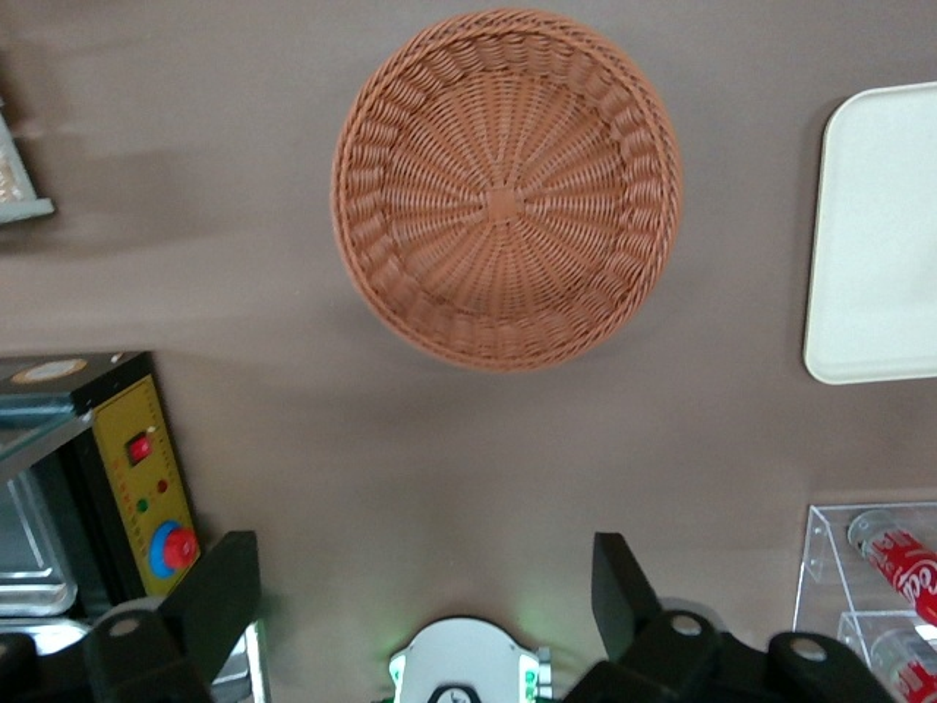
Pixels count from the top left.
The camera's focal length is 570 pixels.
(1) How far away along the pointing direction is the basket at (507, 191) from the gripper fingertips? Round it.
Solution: Close to 15 inches.
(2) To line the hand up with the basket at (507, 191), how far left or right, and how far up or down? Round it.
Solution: 2 inches right and 6 inches up, then it's aligned.
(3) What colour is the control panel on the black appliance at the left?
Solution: Yellow
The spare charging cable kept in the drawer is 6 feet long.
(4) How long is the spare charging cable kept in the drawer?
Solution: The spare charging cable is 6 feet long.
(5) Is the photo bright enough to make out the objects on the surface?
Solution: Yes, the lighting is good enough to see the objects clearly.
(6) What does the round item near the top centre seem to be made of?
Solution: Woven wicker or rattan
